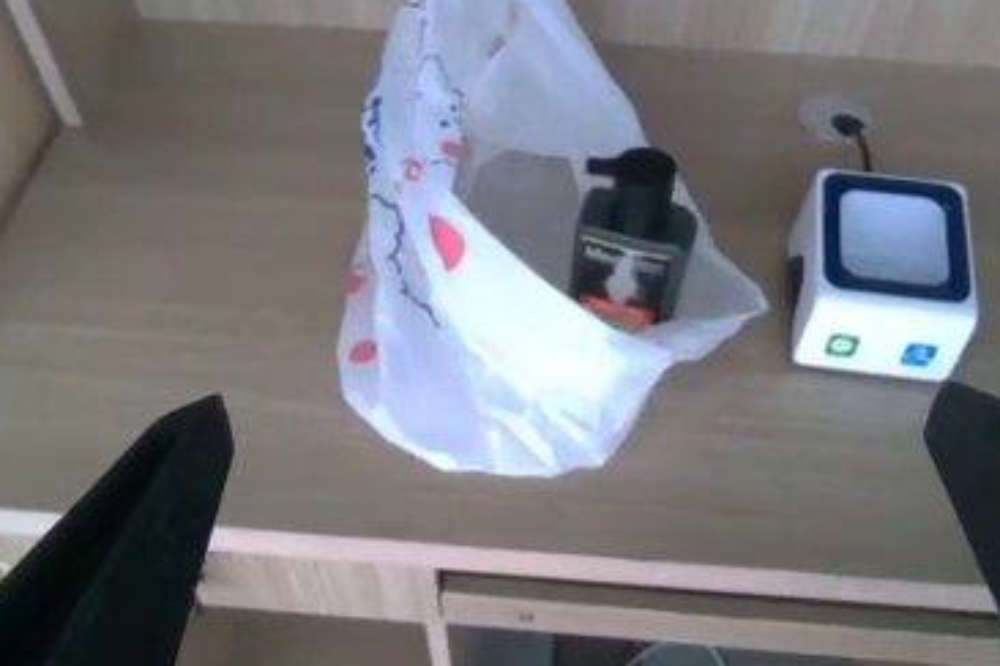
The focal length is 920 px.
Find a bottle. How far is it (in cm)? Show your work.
Position in the image: (635, 227)
Edge pixels: (576, 228), (689, 248)
Span in pixels = sqrt((689 - 576)^2 + (248 - 228)^2) = 115 px
Physical span: about 5.6 cm
Distance from the camera = focal length * physical span / span in pixels = 920 * 5.6 / 115 = 44.8 cm
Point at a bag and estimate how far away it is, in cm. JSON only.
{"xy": [495, 378], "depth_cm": 43.6}
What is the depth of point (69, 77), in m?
0.615
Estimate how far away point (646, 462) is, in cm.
48.5
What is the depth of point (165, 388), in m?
0.511
